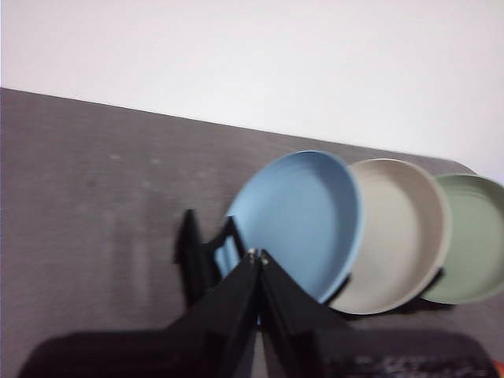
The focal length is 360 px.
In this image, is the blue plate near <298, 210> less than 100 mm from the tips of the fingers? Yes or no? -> no
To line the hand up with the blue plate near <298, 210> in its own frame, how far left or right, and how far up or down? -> right by 48 mm / down by 103 mm
